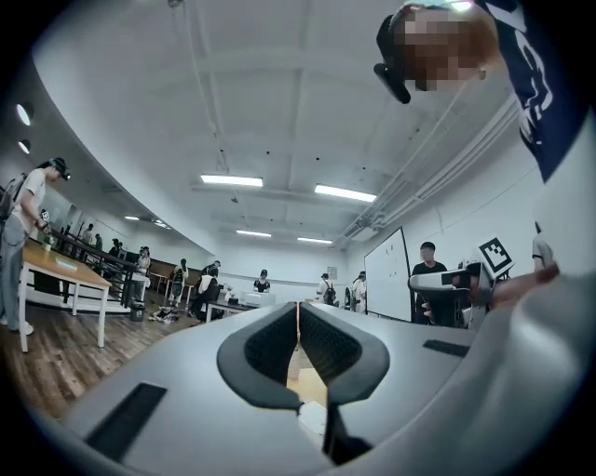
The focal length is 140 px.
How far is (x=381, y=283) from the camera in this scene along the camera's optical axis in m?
1.611

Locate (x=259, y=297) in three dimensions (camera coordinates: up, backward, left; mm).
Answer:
(-1027, -2195, 640)

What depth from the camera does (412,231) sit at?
287.6 cm

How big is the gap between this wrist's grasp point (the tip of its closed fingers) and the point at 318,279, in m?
5.891

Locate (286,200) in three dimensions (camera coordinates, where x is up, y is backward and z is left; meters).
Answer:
(0.985, -3.813, 0.314)

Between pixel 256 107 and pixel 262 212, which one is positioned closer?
pixel 256 107

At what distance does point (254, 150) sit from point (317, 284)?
16.860ft

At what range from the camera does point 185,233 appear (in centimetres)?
366.0

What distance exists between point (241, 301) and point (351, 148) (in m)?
3.625

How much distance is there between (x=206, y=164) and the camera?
294.5cm

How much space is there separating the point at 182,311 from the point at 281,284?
3.683 metres

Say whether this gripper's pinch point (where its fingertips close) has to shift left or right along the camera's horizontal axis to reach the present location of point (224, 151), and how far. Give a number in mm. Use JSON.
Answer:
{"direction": "left", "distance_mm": 1658}

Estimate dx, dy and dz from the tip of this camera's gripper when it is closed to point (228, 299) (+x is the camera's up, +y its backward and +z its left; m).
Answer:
(-1.083, -2.104, 1.227)

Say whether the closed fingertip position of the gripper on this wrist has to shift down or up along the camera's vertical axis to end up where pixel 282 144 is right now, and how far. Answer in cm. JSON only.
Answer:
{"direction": "up", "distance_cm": 196.1}

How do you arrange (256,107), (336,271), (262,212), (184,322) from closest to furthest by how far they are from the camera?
(256,107), (184,322), (262,212), (336,271)

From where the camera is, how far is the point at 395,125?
1.905m

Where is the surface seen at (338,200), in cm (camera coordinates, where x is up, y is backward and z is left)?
(100.4, -381.8, -115.1)

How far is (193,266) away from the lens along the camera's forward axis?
5.363 metres

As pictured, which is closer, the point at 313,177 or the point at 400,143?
the point at 400,143

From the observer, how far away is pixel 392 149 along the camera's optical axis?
2364mm

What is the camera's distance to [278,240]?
600.7cm

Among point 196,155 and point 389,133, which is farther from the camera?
point 196,155

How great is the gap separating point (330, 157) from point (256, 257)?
4.749m

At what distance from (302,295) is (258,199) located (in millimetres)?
4030

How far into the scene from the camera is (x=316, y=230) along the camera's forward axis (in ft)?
17.938

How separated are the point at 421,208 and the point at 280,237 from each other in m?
4.902

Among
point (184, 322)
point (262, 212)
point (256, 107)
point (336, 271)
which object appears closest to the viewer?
point (256, 107)
